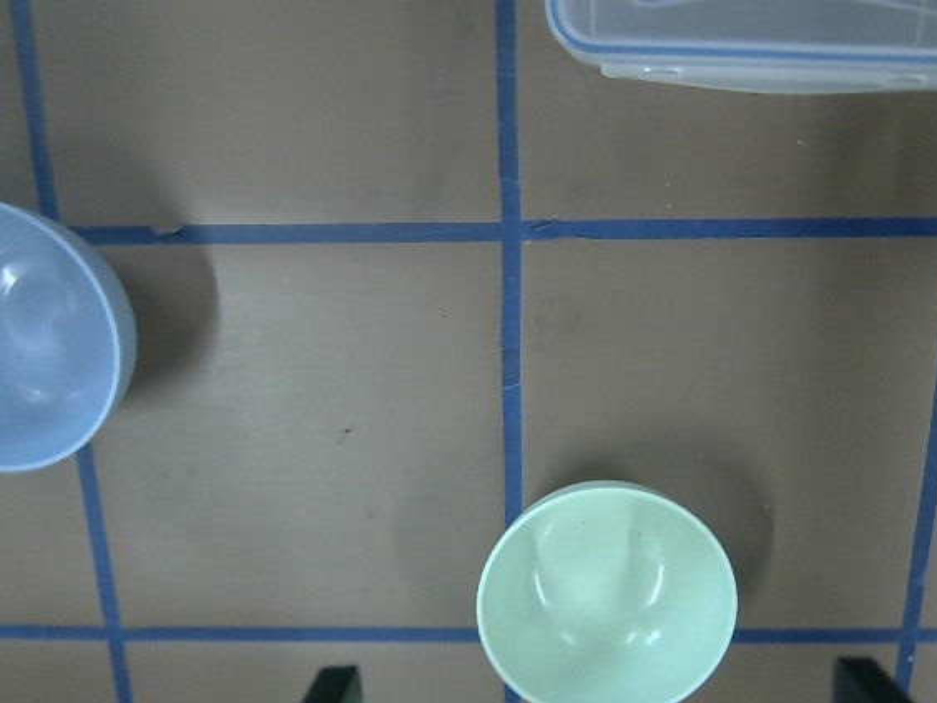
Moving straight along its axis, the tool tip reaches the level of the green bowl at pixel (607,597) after 285 millimetres.
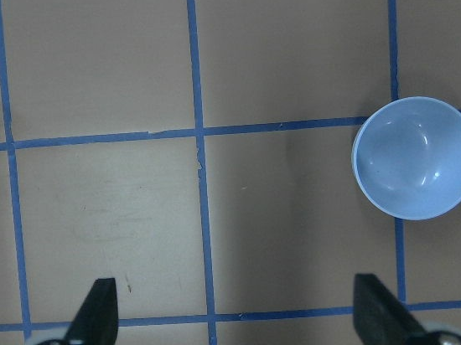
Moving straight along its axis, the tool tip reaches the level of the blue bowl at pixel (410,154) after 314 millimetres.
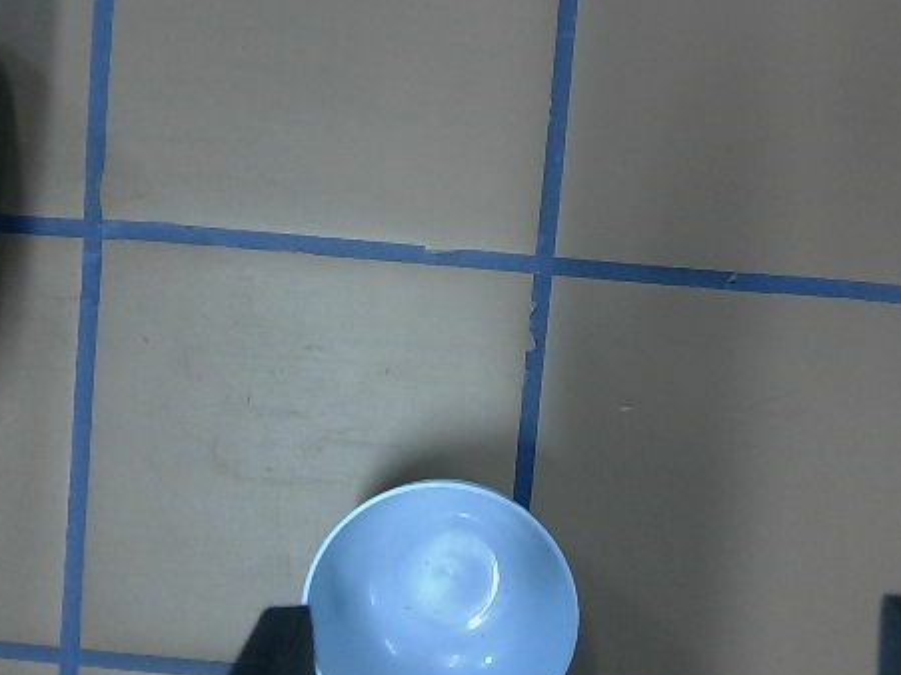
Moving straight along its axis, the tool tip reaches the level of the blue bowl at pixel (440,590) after 334 millimetres.
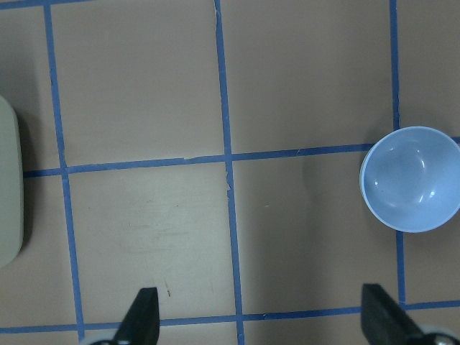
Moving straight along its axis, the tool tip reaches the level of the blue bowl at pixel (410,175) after 313 millimetres.
